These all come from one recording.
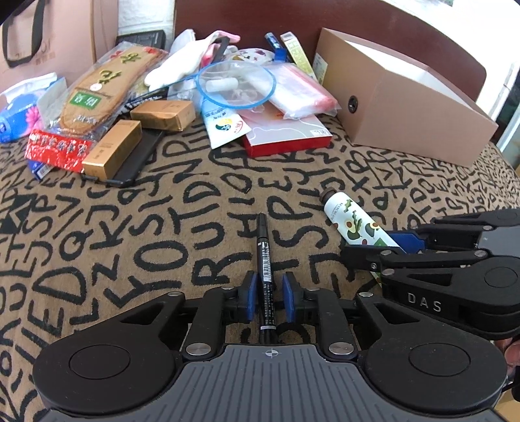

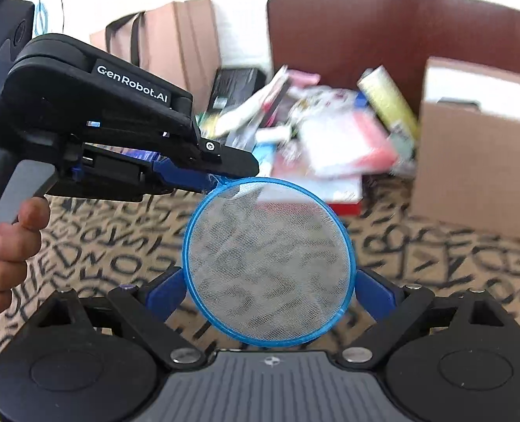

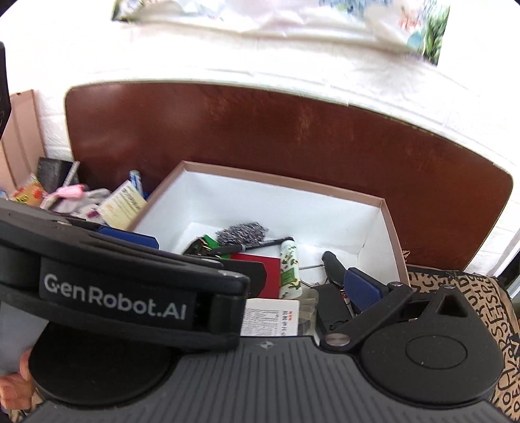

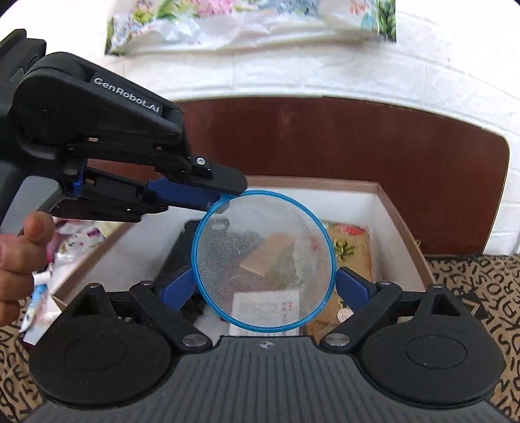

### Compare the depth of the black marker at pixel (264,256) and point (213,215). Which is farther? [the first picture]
point (213,215)

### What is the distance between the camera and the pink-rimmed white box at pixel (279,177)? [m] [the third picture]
0.336 metres

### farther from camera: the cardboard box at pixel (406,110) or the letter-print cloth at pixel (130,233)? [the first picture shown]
the cardboard box

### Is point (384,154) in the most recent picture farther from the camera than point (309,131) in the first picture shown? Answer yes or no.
yes

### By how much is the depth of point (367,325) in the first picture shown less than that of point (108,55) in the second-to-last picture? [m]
0.200 metres

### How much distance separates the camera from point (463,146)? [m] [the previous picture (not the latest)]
0.266 metres

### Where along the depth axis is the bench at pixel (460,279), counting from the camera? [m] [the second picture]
0.188 metres

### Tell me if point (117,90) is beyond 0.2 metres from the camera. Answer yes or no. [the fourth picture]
no

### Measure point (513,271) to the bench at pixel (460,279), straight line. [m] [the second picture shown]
0.060 metres

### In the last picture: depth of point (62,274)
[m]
0.239 metres

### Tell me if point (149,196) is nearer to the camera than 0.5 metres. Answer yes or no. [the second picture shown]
yes

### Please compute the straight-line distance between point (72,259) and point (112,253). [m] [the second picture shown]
0.053 metres

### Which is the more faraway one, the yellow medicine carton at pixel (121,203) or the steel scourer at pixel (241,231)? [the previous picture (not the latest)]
the steel scourer

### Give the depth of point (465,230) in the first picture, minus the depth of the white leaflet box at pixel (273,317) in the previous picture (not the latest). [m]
-0.107 metres

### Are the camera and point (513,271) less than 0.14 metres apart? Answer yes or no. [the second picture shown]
no

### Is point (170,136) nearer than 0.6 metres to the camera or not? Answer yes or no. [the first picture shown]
yes

